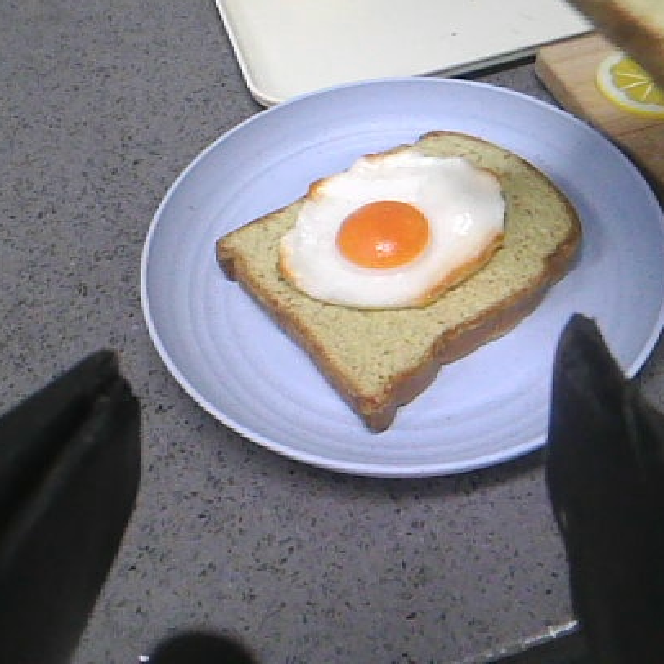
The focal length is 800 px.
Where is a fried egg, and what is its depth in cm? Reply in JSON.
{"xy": [396, 229], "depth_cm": 33.8}
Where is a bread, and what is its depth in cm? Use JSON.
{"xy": [378, 357], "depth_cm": 31.1}
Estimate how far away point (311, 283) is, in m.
0.332
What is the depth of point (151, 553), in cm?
28.8
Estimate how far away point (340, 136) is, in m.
0.422
